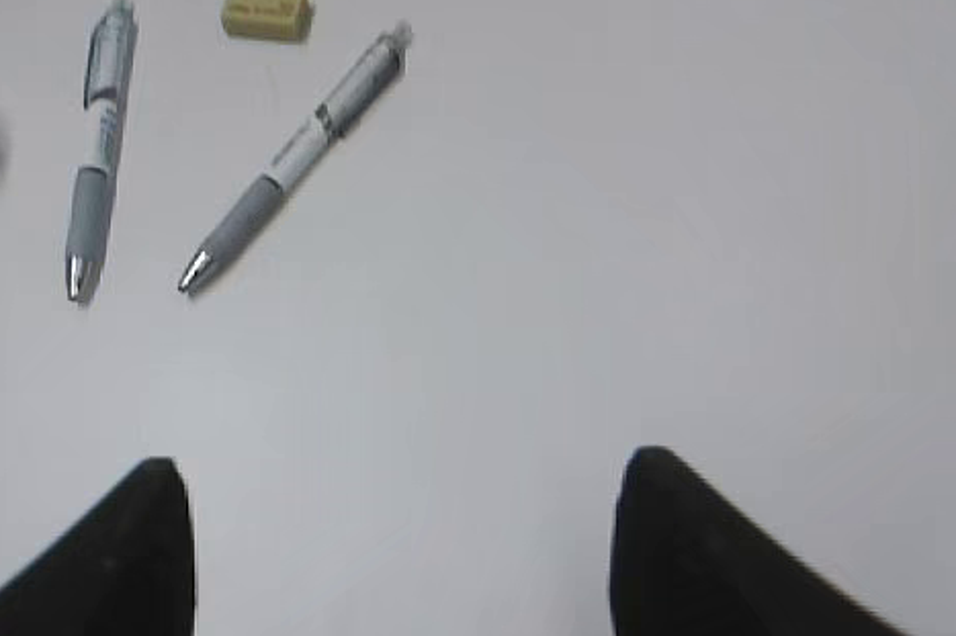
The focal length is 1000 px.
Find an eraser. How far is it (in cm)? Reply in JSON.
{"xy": [258, 11], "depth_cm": 41.3}
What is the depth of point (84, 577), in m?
0.089
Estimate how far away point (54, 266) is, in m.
0.374
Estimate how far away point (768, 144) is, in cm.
38.0
